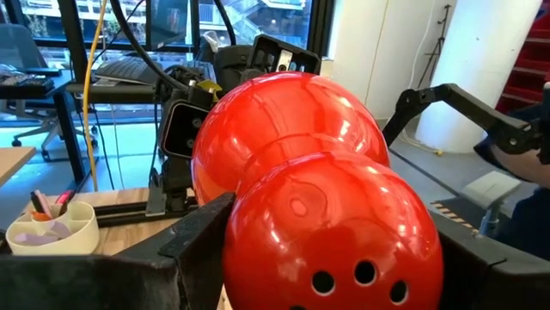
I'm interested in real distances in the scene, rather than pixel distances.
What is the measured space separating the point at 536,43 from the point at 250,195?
4.441 meters

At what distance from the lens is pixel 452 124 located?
9.962 ft

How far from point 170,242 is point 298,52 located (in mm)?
195

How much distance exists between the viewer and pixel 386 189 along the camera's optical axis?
7.2 cm

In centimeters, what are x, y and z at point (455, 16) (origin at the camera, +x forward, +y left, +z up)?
(282.3, -183.0, 144.3)

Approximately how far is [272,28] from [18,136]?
8.505ft

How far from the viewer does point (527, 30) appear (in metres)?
2.547

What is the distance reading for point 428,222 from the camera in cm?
7.1

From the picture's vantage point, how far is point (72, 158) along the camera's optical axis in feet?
6.164

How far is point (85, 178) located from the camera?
1988 mm

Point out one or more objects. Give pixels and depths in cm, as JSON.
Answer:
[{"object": "glossy shade", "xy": [317, 197], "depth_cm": 7.0}]

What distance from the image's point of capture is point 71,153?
1858mm

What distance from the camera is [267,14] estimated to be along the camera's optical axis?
305.3cm

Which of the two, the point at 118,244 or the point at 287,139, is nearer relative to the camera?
the point at 287,139

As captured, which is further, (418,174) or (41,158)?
(418,174)

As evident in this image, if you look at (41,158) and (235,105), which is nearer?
(235,105)

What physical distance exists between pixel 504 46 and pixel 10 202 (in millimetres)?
4102

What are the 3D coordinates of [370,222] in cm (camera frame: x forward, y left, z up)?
(6.5, -2.2, -1.5)
